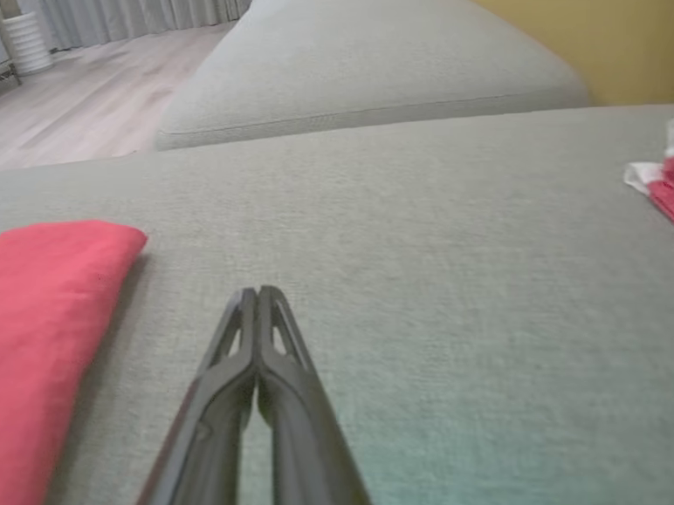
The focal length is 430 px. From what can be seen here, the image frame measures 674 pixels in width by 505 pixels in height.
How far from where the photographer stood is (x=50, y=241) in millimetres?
198

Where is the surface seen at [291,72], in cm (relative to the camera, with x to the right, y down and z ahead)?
(-6.2, -24.2, 58.6)

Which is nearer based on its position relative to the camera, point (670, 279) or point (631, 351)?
point (631, 351)

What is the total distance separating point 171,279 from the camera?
210 millimetres

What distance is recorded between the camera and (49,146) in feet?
4.918

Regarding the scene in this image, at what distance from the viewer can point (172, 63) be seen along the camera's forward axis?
7.691ft

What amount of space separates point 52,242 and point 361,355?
0.161 m

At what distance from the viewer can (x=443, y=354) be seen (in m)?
0.172

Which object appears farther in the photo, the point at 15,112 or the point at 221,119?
the point at 15,112

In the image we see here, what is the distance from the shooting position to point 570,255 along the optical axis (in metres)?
0.215

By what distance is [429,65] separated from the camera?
560mm

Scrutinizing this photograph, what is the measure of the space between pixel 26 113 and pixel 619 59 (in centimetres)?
232.5

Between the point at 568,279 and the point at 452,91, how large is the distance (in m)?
0.384

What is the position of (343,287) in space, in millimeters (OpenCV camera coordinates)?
(3, 16, 202)

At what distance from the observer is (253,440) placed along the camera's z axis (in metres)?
0.135

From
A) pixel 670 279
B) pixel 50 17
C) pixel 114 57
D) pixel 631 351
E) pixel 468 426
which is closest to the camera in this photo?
pixel 468 426

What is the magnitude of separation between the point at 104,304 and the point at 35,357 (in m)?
0.038

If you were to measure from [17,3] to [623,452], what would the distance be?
12.442 feet

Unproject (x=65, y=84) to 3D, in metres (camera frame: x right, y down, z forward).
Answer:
(-1.571, -0.994, 2.285)

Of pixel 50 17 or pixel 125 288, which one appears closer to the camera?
pixel 125 288

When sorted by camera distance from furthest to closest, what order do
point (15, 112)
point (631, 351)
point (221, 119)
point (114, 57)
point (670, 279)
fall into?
point (114, 57)
point (15, 112)
point (221, 119)
point (670, 279)
point (631, 351)

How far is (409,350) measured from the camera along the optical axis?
0.174 metres

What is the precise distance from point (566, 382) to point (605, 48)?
1.839 ft
